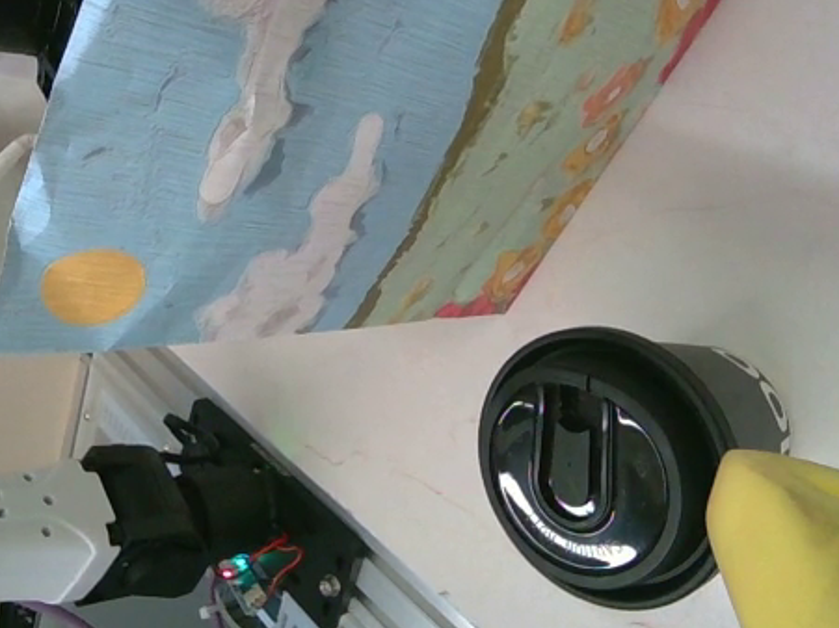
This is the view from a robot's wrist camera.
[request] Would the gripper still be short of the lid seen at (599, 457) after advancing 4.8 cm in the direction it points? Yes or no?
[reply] Yes
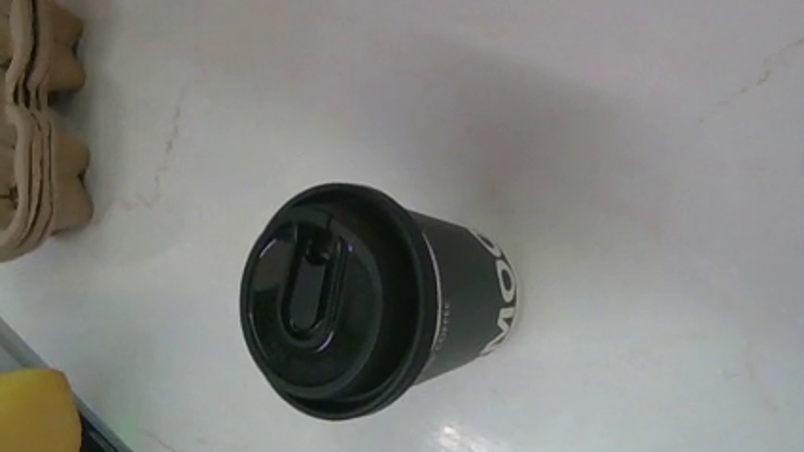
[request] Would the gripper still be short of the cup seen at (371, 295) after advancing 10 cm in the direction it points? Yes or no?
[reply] Yes
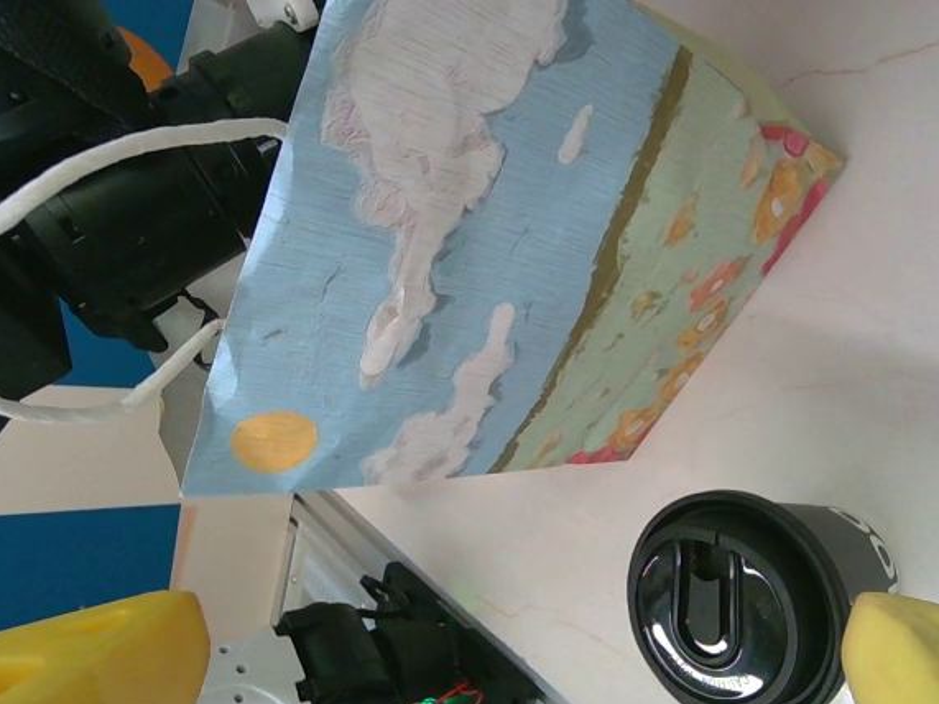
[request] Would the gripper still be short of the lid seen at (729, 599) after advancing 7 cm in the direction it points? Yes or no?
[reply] Yes
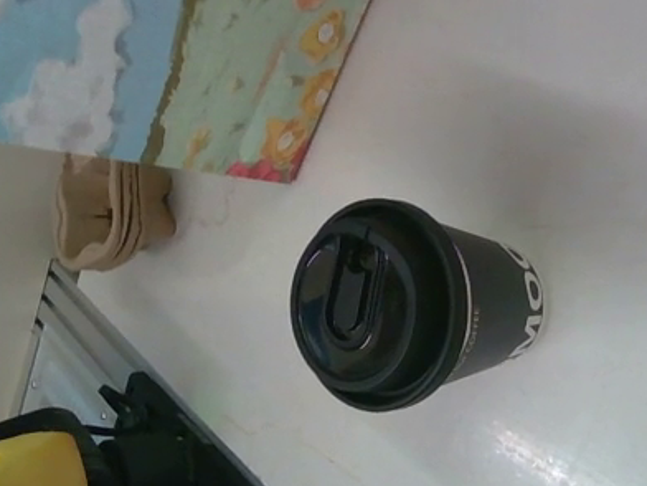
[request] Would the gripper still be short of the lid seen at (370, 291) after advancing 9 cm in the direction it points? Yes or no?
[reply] Yes
